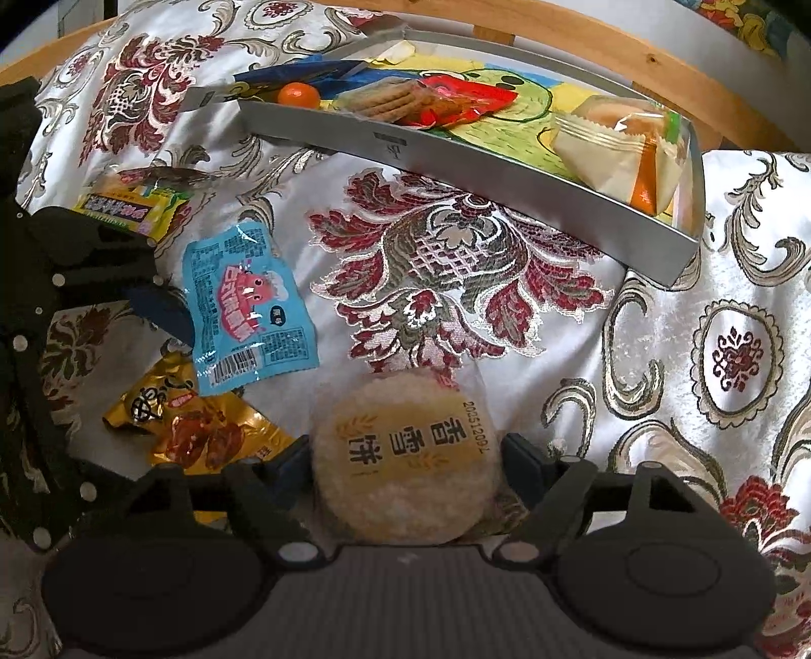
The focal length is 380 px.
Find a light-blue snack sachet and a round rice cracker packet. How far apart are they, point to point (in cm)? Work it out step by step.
Light-blue snack sachet: pixel (254, 330), depth ≈ 17.4 cm
Round rice cracker packet: pixel (406, 465), depth ≈ 12.3 cm
Gap across the image ≈ 9.0 cm
Depth gap = 17.4 - 12.3 = 5.1 cm
Distance = √(gap across the image² + depth gap²) = √(9.0² + 5.1²) = 10.3 cm
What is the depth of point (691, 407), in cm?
14.6
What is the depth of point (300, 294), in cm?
19.3
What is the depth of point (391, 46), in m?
0.334
